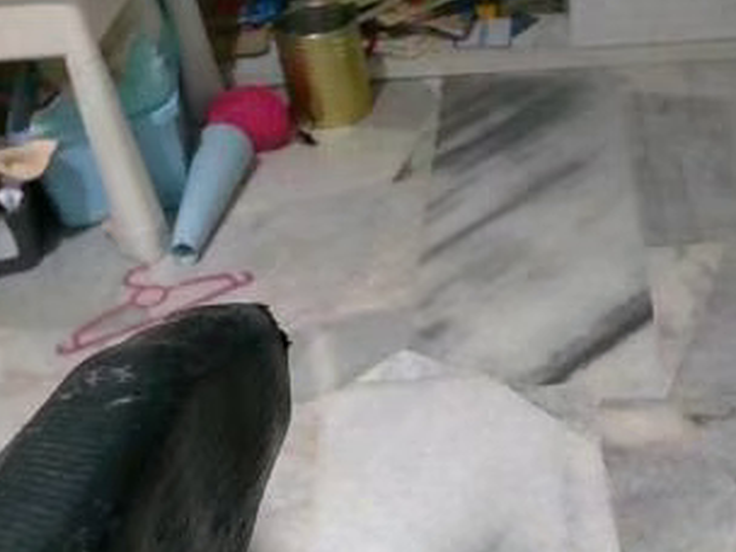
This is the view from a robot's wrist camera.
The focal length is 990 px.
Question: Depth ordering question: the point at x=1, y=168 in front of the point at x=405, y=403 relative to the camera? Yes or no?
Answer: No.

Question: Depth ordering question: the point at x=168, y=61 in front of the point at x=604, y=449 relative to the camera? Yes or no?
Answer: No.

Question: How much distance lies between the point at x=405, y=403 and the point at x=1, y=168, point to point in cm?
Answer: 61.3

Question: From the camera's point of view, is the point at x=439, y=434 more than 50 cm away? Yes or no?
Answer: Yes.

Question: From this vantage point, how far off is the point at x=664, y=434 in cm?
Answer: 99.8

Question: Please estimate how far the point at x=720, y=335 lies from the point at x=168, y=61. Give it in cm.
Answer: 84.0

